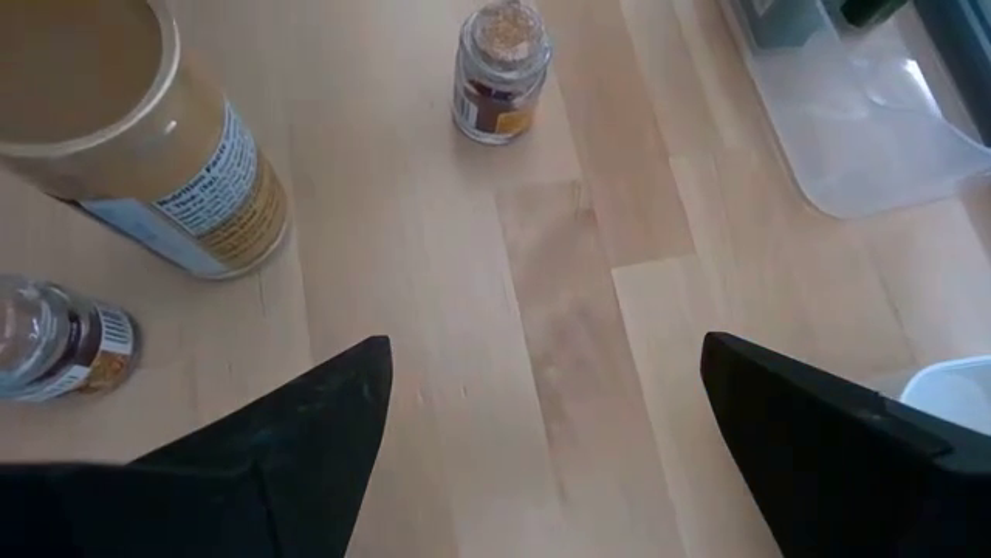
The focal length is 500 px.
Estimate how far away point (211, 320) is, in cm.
21.5
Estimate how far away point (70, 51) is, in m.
0.122
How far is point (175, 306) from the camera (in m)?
0.215
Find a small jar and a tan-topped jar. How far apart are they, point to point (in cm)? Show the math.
Small jar: pixel (504, 48), depth: about 20.1 cm
Tan-topped jar: pixel (129, 138), depth: about 12.4 cm
Offset across the image: about 11.1 cm
Depth offset = 20.1 - 12.4 = 7.7 cm
Straight-line distance = sqrt(offset across the image^2 + depth offset^2) = sqrt(11.1^2 + 7.7^2) = 13.5 cm
